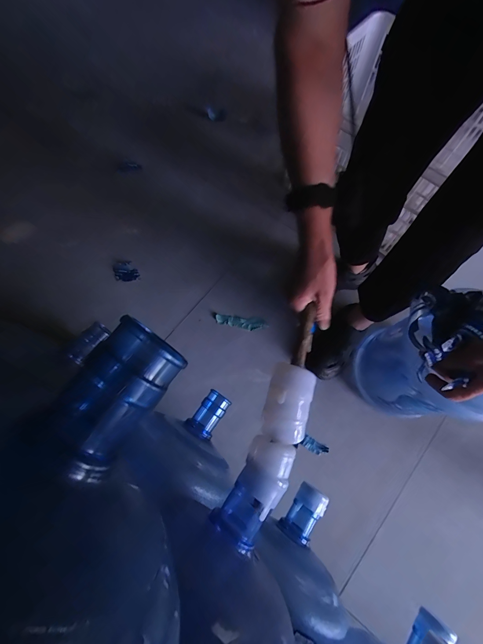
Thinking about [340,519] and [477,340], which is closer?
[477,340]

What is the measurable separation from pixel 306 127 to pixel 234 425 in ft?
2.333

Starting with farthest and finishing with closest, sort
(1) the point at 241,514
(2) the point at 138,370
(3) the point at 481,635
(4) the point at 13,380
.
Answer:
(3) the point at 481,635 → (4) the point at 13,380 → (1) the point at 241,514 → (2) the point at 138,370

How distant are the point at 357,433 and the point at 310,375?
57.3cm

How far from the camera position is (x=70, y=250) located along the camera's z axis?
100.6 cm

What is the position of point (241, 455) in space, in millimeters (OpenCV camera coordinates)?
(-1, 351, 781)

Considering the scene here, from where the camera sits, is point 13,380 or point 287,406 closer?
point 287,406

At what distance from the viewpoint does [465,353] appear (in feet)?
1.157

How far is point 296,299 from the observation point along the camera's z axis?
0.407 m

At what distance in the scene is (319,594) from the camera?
0.475m

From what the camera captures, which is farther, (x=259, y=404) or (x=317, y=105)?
(x=259, y=404)

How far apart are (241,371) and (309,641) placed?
57.5 centimetres

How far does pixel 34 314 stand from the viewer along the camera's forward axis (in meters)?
0.928

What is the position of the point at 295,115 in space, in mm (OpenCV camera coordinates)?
(61, -232, 332)

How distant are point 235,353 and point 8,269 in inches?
26.40

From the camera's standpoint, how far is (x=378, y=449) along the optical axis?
0.828 m

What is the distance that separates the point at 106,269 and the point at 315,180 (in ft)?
3.117

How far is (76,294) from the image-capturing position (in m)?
1.023

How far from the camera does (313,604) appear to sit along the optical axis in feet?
1.516

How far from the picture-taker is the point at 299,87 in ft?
1.035

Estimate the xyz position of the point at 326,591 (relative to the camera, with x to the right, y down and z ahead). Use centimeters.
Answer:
(13.7, 43.7, 48.0)

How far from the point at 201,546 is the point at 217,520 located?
0.032 meters

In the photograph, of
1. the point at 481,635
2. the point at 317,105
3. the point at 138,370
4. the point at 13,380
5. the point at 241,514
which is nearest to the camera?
the point at 138,370
